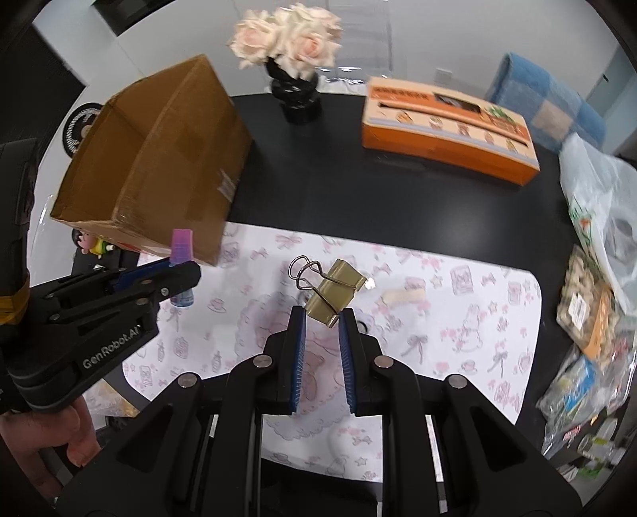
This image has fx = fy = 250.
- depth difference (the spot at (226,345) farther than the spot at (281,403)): 30.3 cm.
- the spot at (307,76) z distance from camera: 28.9 cm.
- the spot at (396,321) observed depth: 34.0 cm.
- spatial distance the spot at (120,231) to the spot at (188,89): 20.3 cm.
